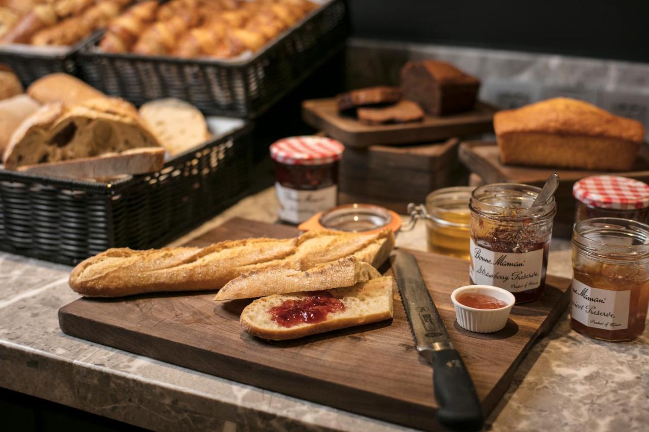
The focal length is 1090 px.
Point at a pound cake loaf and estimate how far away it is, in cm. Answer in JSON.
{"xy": [567, 136], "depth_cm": 114.2}
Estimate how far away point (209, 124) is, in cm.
125.8
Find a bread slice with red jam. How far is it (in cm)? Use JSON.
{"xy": [319, 310], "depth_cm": 89.7}
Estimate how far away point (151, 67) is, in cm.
126.7
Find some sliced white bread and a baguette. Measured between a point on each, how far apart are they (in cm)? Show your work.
Sliced white bread: pixel (298, 279), depth: about 91.9 cm
Baguette: pixel (220, 263), depth: about 96.3 cm
Offset in the image plane: about 7.1 cm
Depth offset = 96.3 - 91.9 = 4.4 cm
Total distance = sqrt(offset in the image plane^2 + depth offset^2) = sqrt(7.1^2 + 4.4^2) = 8.4 cm
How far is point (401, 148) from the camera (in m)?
1.220
